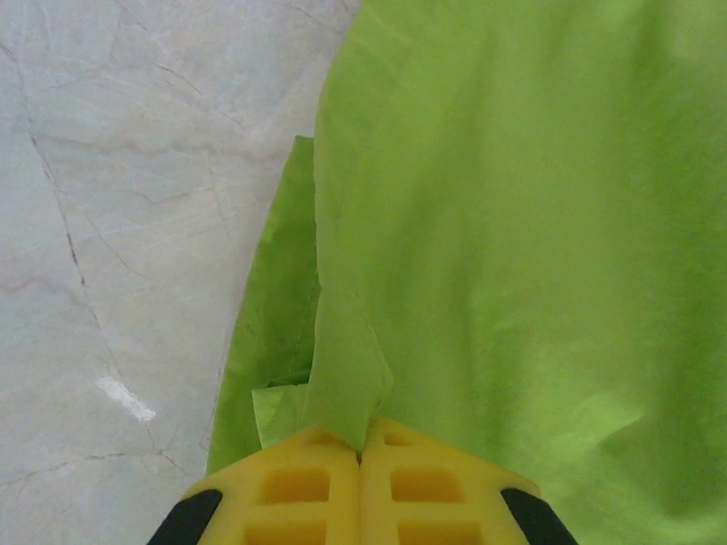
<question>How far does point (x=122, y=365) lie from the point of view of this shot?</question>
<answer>145 millimeters.</answer>
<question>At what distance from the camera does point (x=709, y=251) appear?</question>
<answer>141 millimeters.</answer>
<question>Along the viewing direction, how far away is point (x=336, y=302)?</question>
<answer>101 millimeters.</answer>
